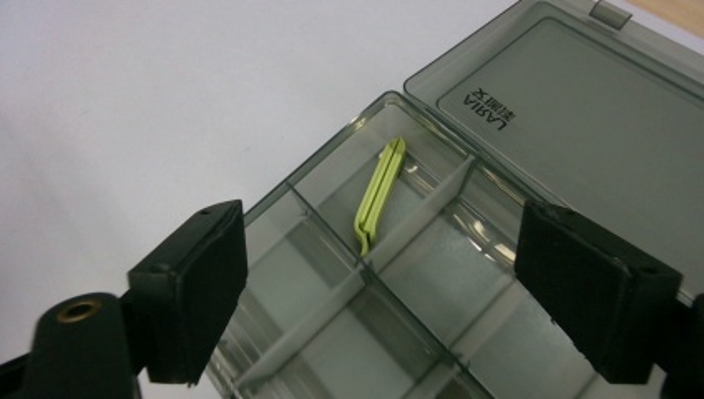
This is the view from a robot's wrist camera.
> How far is pixel (259, 50) to pixel (311, 177) (centimeters)? Roughly is fine.
Looks like 12cm.
> Tell me: pixel (311, 177) or pixel (259, 50), which is nearer the camera?
Pixel (311, 177), by the look of it.
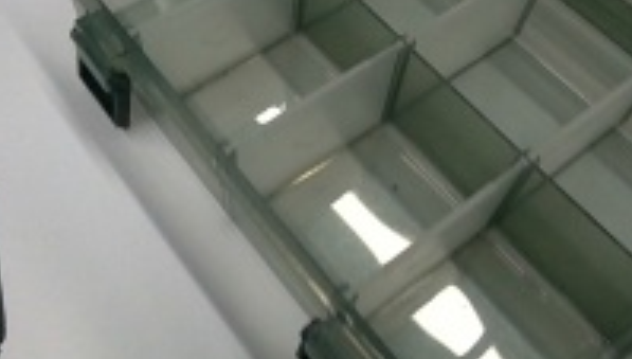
> How far is pixel (96, 208) to pixel (589, 208) (centimeters)? Roughly is fine.
Looks like 15cm.
